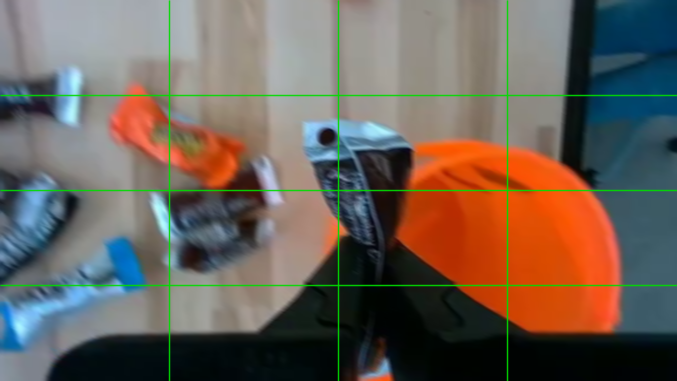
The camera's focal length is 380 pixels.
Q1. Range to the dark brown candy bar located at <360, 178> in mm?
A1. roughly 92 millimeters

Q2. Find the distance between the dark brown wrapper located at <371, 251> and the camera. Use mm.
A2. roughly 92 millimeters

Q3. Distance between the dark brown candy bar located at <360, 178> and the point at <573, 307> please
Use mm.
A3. roughly 180 millimeters

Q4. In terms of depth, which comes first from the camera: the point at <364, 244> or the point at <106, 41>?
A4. the point at <364, 244>

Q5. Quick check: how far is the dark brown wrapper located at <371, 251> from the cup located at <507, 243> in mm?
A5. roughly 190 millimeters

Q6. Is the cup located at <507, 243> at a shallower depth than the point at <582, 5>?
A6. yes

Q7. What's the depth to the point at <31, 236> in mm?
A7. roughly 218 millimeters

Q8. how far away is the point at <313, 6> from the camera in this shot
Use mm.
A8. roughly 249 millimeters

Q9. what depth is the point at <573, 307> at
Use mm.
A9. roughly 206 millimeters

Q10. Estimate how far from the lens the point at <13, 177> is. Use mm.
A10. roughly 214 millimeters

